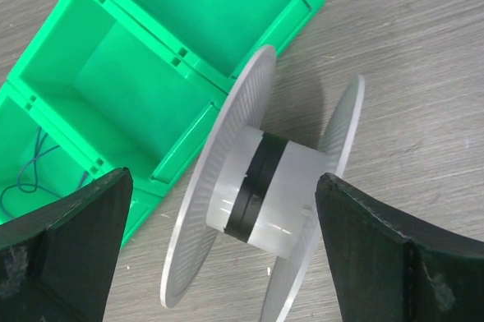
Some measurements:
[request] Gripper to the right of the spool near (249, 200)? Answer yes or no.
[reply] No
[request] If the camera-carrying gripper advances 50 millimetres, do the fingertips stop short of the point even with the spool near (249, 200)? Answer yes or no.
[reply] No
